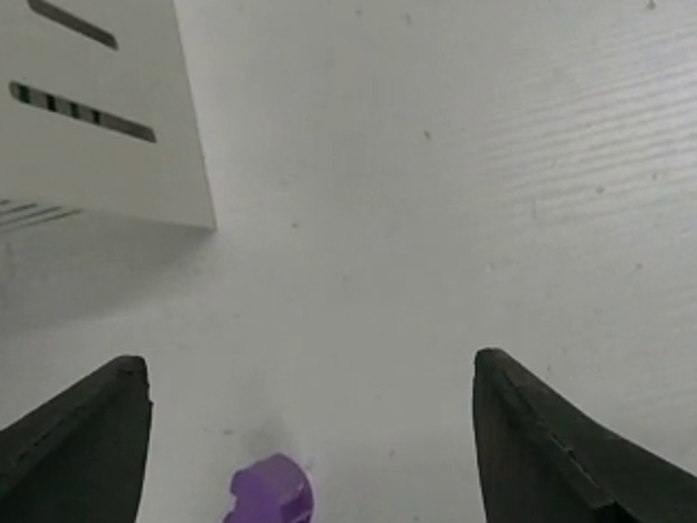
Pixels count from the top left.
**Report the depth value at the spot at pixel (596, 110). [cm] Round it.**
30 cm

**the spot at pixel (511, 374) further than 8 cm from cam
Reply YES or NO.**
YES

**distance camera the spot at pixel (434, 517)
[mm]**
314 mm

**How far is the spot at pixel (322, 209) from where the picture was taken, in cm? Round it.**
33 cm

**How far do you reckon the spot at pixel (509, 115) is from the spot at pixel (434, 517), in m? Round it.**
0.15 m

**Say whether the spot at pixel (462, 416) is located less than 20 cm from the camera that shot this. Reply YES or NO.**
NO

